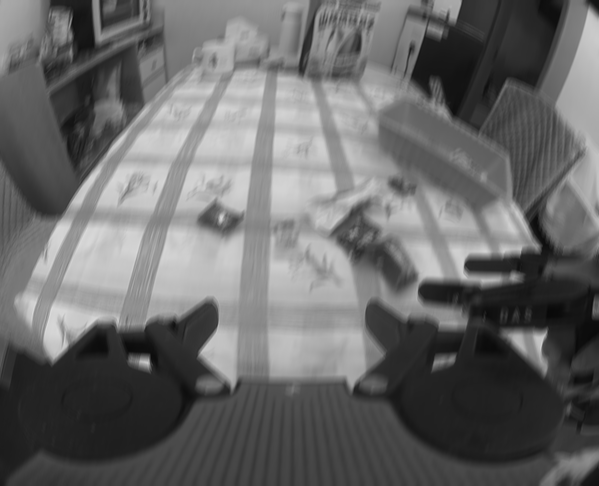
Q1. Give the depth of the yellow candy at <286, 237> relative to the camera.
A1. 30.2 cm

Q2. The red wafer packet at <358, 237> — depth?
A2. 31.0 cm

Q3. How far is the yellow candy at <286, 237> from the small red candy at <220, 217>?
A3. 7.7 cm

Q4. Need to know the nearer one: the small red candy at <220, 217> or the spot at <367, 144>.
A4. The small red candy at <220, 217>

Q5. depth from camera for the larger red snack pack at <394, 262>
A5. 28.0 cm

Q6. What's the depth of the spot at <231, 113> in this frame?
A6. 48.8 cm

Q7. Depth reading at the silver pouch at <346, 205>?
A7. 33.2 cm

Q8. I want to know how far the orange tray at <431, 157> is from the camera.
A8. 40.1 cm

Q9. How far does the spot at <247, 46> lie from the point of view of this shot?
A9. 65.9 cm

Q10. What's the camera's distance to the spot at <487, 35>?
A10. 166.2 cm

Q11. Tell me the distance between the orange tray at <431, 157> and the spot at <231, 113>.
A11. 36.6 cm

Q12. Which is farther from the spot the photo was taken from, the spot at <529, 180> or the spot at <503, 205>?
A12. The spot at <529, 180>

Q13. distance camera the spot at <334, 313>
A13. 26.5 cm

